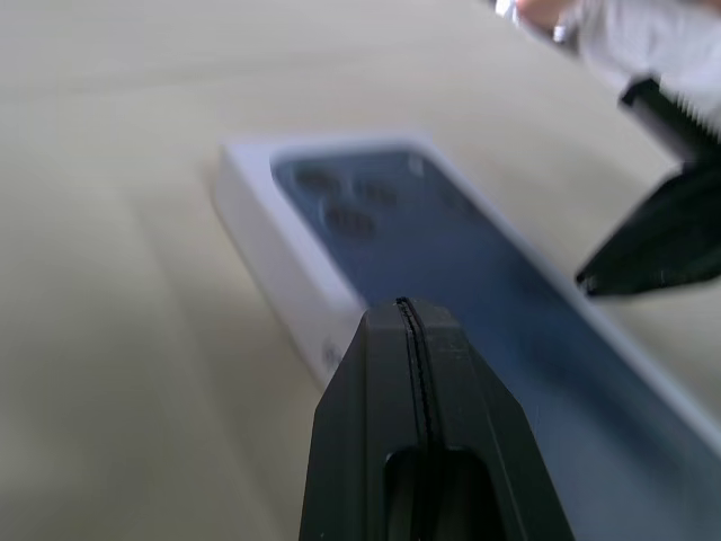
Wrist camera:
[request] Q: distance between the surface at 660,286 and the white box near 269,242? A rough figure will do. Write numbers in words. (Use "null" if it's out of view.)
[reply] Twelve centimetres.
